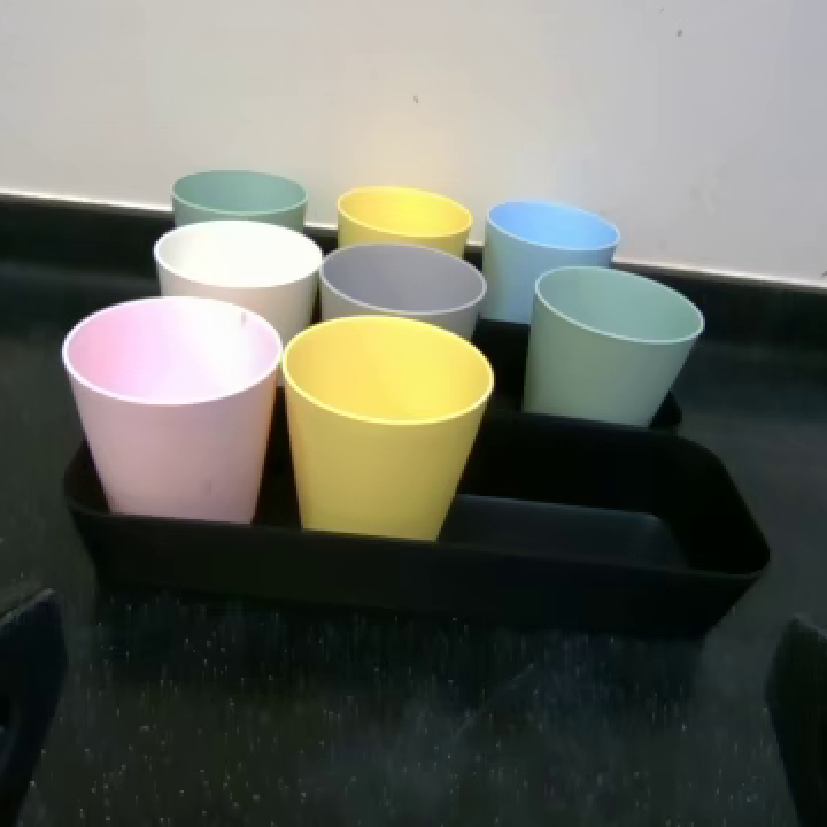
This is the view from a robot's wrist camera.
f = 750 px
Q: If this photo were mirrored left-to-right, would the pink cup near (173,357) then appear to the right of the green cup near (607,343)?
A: yes
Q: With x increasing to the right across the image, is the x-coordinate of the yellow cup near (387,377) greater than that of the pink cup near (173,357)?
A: yes
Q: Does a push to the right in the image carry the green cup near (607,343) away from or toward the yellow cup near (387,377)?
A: away from
